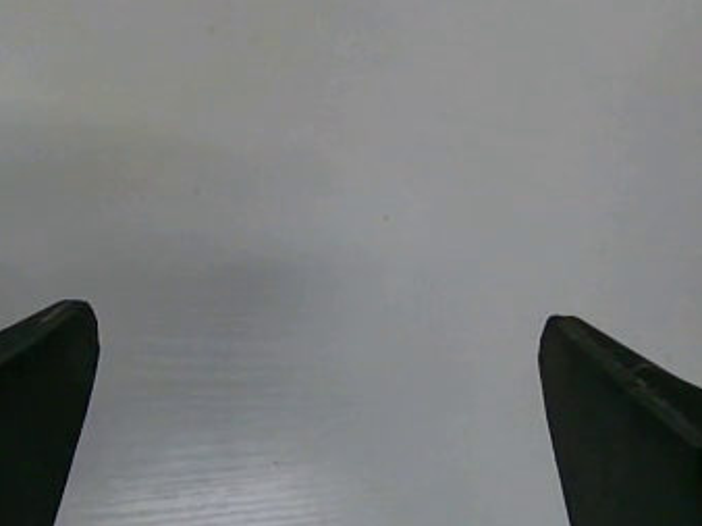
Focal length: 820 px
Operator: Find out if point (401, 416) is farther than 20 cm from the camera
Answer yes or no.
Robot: Yes
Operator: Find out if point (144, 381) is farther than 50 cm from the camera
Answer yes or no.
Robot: No
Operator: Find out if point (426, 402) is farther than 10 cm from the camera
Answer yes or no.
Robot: Yes
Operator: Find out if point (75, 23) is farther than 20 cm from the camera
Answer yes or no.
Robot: Yes
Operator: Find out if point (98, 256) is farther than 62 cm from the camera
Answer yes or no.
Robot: No
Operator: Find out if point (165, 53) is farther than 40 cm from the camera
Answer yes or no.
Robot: No
